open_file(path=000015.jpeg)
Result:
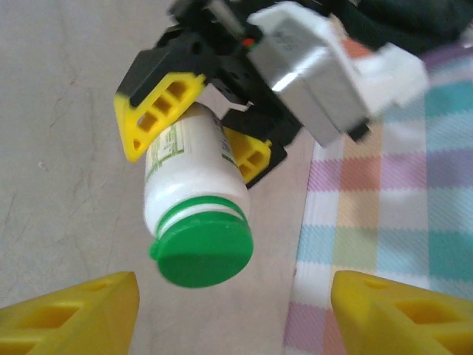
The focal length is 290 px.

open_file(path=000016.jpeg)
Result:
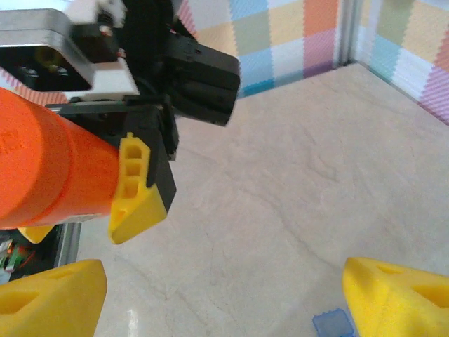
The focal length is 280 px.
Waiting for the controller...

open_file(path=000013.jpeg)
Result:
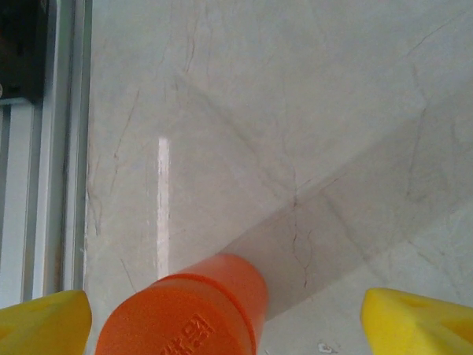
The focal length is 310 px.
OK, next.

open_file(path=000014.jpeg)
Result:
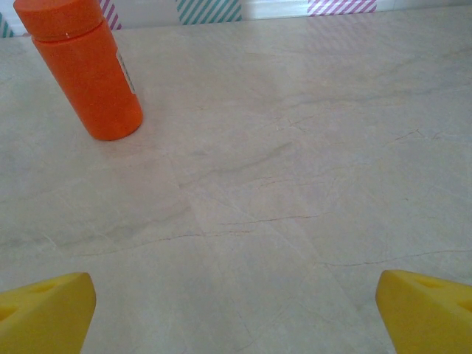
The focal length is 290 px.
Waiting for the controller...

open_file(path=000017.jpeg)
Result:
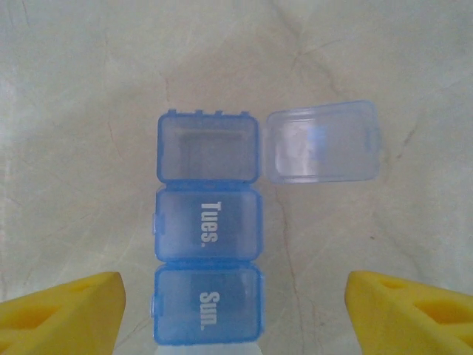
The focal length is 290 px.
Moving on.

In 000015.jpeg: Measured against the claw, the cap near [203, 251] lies left.
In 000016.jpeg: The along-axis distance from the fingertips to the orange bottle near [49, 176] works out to 17 mm.
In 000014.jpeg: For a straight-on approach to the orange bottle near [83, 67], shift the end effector 108 mm left and 53 mm up.
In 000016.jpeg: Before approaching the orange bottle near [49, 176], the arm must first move 62 mm left and 28 mm up.
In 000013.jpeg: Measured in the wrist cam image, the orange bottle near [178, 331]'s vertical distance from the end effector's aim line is 8 mm down.
